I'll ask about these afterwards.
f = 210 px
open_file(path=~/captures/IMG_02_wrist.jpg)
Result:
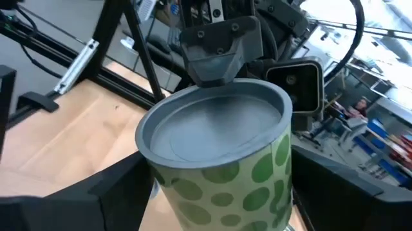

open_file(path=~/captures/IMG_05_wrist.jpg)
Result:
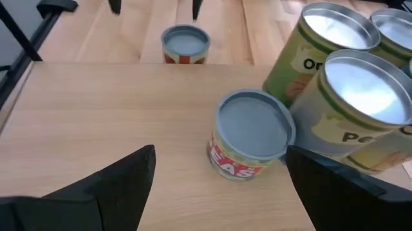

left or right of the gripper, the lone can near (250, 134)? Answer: Right!
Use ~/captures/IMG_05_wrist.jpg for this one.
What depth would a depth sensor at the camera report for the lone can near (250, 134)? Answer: It's roughly 6.4 inches from the lens.
